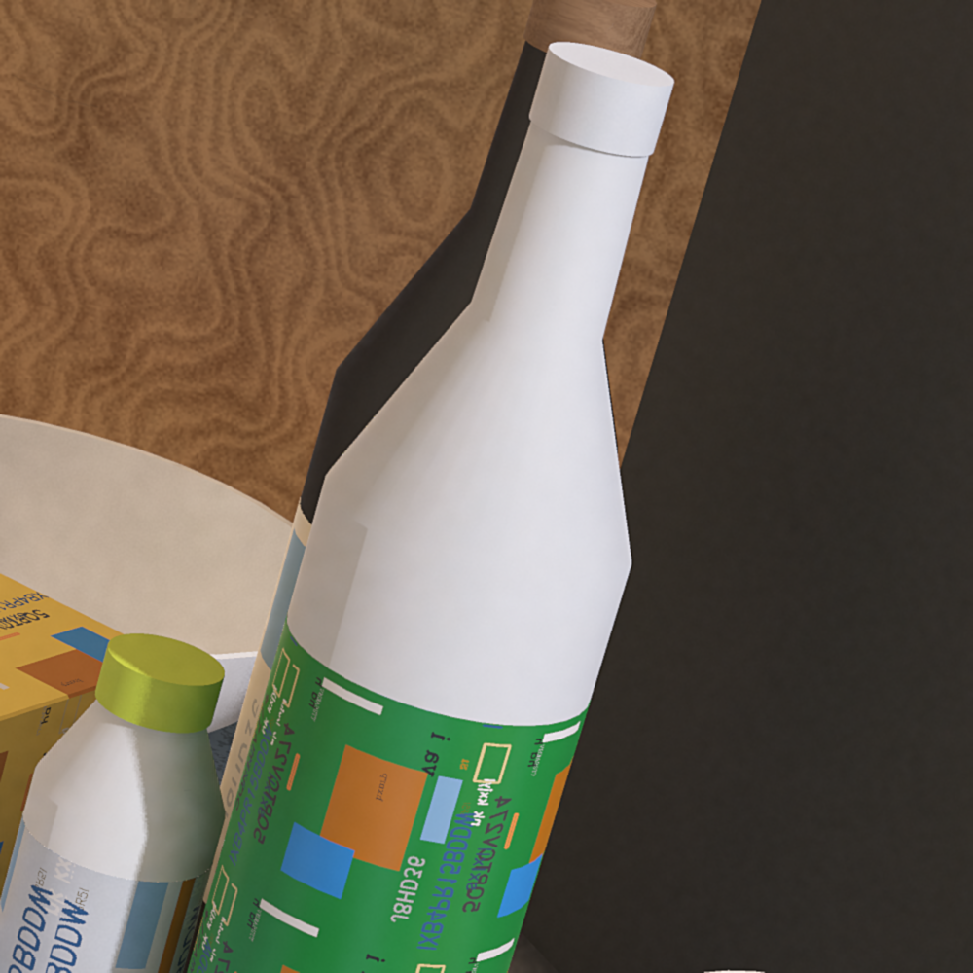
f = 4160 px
**Distance to pixel (725, 16) exceeds distance to pixel (810, 87) by how much in metres? A rough figure will do.**
0.44 metres.

**Distance to pixel (708, 532) exceeds distance to pixel (575, 448) by how much in metres? A rough figure will do.**
0.21 metres.

**What depth does the camera see the bottle at pixel (121, 821) at in metres? A rough figure will do.**
1.02 metres.

**Estimate how far from the lens pixel (159, 657) is. Give it in metres. A rough figure will do.**
1.03 metres.

**What's the z-distance of pixel (175, 867) from the camera in metres? A rough figure will do.**
1.03 metres.

**How far into the scene is pixel (971, 966), counting from the camera in metres? A rough figure will do.**
1.05 metres.

